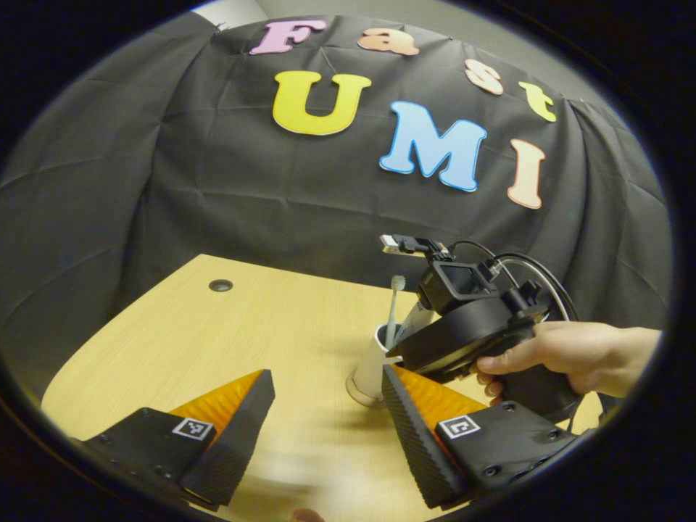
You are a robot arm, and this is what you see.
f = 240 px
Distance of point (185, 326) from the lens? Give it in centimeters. 35.5
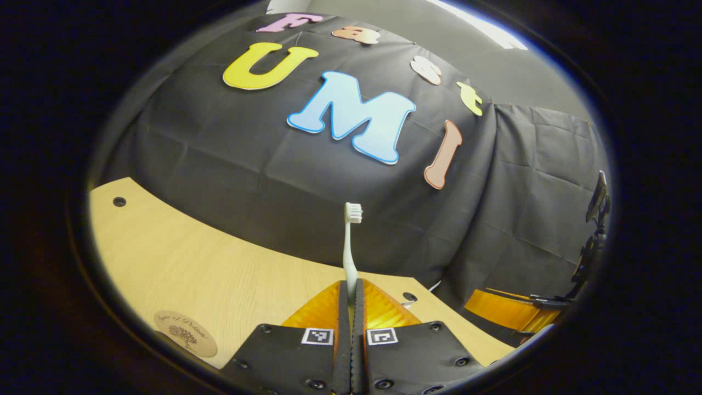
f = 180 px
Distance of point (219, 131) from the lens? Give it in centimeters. 42.6
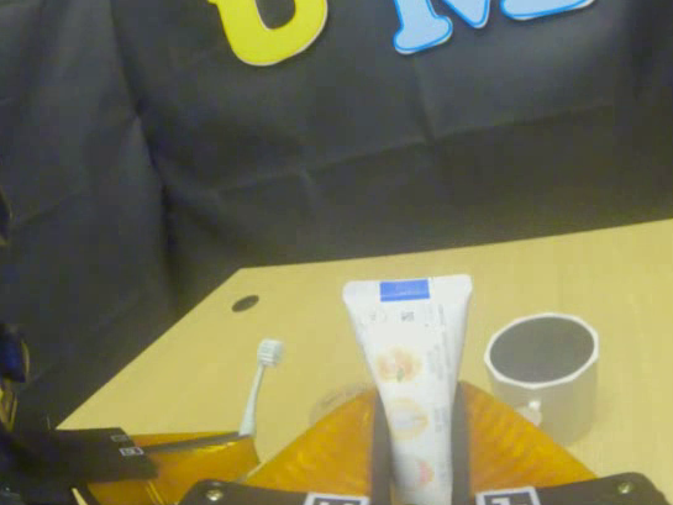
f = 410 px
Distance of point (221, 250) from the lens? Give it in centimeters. 106.2
